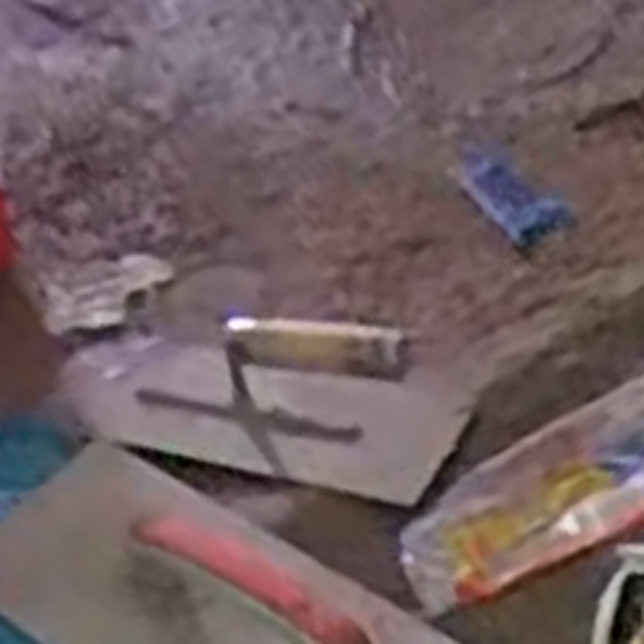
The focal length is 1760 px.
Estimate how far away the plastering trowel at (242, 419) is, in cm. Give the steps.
Edge pixels: (63, 366), (453, 453)
Real size ≈ 26.3 cm
Size in the image = √((453 − 63)² + (453 − 366)²) = 400 px
Distance = focal length × real size / size in the image = 1760 × 26.3 / 400 = 115.7 cm
